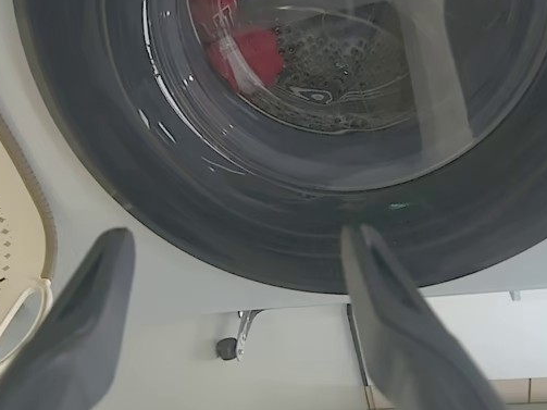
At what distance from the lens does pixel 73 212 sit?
0.486m

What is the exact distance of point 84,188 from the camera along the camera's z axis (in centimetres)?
46.8

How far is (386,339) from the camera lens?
2.92 inches

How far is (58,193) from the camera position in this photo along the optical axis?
0.472 meters

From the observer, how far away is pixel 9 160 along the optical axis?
17.76 inches

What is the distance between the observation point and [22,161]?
0.448 m
